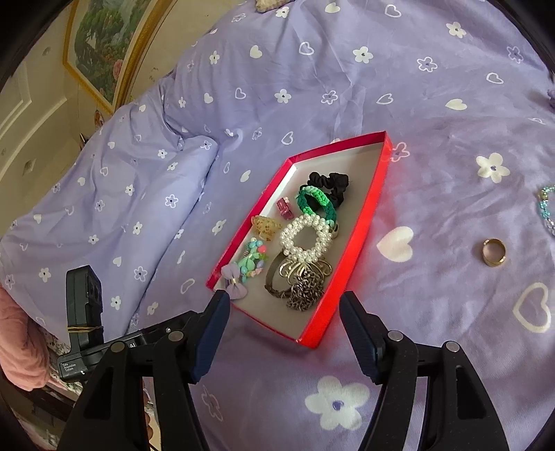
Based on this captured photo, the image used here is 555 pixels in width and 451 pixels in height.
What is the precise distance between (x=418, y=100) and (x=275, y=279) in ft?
1.202

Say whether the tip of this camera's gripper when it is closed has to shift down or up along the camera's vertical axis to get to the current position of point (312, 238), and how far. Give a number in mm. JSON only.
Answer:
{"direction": "up", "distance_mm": 34}

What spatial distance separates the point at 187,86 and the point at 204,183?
367 millimetres

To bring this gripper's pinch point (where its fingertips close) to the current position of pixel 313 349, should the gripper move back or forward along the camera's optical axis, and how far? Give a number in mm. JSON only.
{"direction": "forward", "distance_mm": 31}

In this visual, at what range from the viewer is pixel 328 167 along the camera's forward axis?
0.336m

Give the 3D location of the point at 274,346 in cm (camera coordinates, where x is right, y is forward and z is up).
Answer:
(-0.6, 19.2, -10.8)

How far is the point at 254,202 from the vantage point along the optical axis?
0.423m

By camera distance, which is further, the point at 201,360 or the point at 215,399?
the point at 215,399

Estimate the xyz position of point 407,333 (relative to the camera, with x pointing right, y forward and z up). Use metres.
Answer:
(0.088, 0.118, -0.067)

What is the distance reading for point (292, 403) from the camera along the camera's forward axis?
0.375 ft

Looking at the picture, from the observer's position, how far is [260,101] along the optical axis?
1.688ft

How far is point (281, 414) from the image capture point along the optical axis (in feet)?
0.370

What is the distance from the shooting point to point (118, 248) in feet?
1.899

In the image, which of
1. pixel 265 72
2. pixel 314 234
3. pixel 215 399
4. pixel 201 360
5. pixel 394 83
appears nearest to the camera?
pixel 201 360

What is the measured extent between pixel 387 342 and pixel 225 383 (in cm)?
16.8

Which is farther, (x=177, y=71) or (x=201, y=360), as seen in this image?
(x=177, y=71)

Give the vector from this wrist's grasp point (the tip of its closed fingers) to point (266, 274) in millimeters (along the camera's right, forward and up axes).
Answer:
(-20, 144, -12)

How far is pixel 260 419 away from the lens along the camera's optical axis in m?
0.118

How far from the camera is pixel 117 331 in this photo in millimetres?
456

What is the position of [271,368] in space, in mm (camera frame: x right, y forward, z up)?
(-8, 148, -105)

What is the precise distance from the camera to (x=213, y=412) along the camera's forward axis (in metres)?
0.149

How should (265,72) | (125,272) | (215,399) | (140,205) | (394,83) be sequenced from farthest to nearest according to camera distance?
(140,205) > (125,272) > (265,72) > (394,83) > (215,399)

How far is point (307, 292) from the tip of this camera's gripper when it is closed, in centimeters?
7.3

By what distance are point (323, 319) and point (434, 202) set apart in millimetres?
152

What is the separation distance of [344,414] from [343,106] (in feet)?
1.601

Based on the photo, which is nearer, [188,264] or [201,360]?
[201,360]

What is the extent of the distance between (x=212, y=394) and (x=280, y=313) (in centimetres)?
11.7
